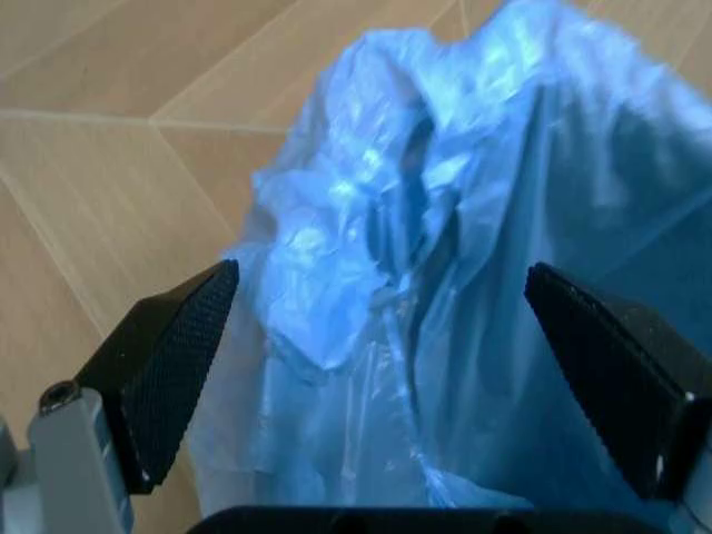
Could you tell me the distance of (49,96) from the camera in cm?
37.1

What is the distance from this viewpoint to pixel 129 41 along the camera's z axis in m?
0.400

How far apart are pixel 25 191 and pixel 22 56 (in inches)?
5.11

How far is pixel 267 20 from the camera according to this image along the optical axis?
1.401ft

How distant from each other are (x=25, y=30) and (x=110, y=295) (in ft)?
0.876

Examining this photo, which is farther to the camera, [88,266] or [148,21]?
[148,21]

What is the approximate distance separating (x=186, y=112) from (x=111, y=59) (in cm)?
10.1

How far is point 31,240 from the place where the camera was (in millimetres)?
327

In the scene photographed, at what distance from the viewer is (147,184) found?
35.2cm

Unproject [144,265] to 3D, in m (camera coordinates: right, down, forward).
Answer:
(-0.193, -0.002, 0.330)

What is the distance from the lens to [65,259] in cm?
32.5

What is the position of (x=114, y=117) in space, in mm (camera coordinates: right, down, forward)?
(-248, -118, 370)

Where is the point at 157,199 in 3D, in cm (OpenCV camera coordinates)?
(-19.1, -5.1, 34.9)

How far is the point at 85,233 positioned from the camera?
33.4cm

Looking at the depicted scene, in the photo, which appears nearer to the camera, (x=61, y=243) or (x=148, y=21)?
(x=61, y=243)

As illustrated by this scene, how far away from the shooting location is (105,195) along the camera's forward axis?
1.133 ft

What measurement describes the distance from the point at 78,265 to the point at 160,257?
72mm

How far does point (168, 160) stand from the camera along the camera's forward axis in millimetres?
361

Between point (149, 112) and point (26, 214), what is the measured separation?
133 mm

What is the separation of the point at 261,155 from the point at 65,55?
23.5cm
